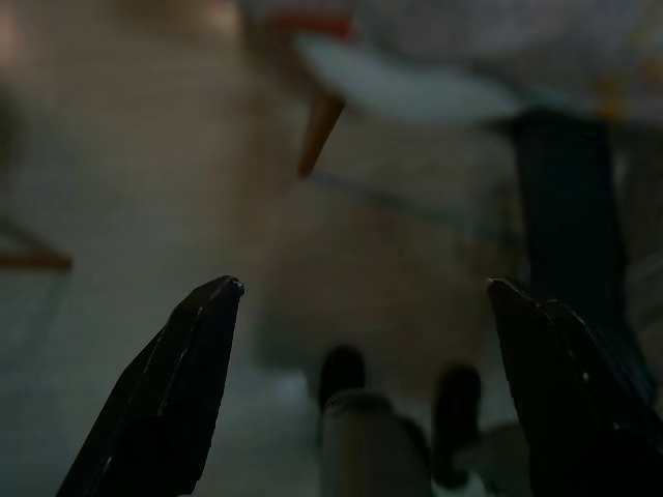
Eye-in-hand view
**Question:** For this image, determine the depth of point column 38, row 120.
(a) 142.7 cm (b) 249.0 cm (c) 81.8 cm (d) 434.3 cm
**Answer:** c

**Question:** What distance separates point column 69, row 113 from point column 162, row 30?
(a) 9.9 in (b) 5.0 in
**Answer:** a

